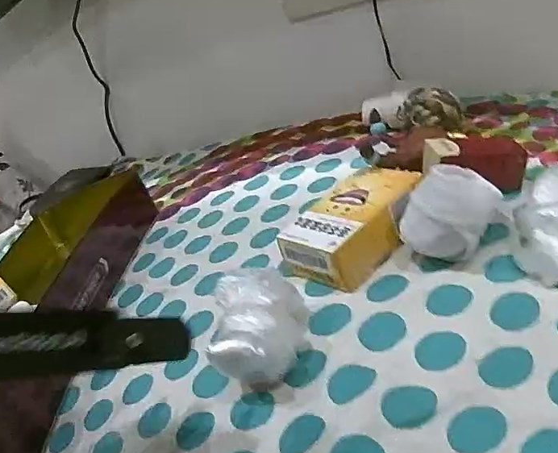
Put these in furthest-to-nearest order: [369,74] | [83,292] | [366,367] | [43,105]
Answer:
[43,105]
[369,74]
[83,292]
[366,367]

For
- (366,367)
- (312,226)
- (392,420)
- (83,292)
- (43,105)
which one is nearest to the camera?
(392,420)

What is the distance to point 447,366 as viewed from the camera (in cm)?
20.4

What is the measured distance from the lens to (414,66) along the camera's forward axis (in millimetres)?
466

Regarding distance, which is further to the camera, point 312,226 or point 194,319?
point 194,319

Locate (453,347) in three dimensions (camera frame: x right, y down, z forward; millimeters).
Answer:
(79, 55, 211)

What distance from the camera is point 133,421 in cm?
26.3

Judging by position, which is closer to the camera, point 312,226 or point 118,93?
point 312,226

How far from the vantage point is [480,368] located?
0.640ft

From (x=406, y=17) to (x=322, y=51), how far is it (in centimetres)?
9.4

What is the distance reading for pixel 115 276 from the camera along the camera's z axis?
40.8cm

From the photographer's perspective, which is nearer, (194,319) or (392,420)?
(392,420)

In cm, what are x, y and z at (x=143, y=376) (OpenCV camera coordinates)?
(-8.7, 8.7, 29.2)

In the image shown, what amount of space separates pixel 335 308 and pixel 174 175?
0.358 m

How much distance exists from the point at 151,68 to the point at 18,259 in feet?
0.877

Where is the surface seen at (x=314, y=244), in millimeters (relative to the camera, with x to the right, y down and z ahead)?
(19, 10, 275)

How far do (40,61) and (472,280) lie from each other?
663 mm

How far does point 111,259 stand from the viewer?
1.339 feet

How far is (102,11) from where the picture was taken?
557mm

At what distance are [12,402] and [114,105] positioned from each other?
18.06 inches

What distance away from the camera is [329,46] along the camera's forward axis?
48.8 centimetres

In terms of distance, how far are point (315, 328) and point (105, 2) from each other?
0.508m

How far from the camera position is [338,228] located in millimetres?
278
